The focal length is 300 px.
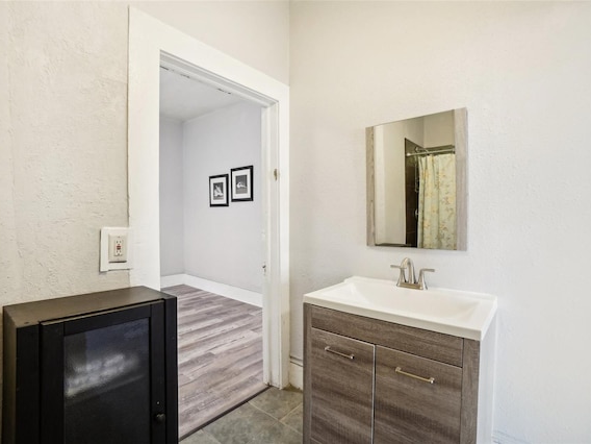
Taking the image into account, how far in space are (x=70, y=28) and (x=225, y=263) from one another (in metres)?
3.53

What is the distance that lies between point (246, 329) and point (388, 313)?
7.69 ft

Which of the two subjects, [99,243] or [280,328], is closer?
[99,243]

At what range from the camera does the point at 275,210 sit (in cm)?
211

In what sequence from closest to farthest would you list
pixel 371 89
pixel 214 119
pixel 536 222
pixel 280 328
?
pixel 536 222 → pixel 371 89 → pixel 280 328 → pixel 214 119

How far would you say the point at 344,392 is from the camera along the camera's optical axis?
1.33 metres

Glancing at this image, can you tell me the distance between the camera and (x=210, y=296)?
4.52 m

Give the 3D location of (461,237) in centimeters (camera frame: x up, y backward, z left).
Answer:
(-7, -145, -82)

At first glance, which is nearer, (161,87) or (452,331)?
(452,331)

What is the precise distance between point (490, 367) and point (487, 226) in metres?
0.64

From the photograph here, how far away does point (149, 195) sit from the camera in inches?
54.8

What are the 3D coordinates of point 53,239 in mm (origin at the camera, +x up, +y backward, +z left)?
(-64, -1158, 904)

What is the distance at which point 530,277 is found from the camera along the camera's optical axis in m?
1.28

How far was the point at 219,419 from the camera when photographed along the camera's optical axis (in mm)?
1801

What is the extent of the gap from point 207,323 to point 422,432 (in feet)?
8.99

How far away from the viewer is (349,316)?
4.32 ft

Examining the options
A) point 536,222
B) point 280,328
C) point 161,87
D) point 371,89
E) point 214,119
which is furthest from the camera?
point 214,119

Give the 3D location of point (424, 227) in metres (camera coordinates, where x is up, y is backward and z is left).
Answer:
(-0.03, -1.56, -0.68)

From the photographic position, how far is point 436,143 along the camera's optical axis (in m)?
1.50

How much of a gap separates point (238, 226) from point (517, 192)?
3451mm

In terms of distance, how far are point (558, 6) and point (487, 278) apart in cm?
119

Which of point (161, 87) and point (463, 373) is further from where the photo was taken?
point (161, 87)

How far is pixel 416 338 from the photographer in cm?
113
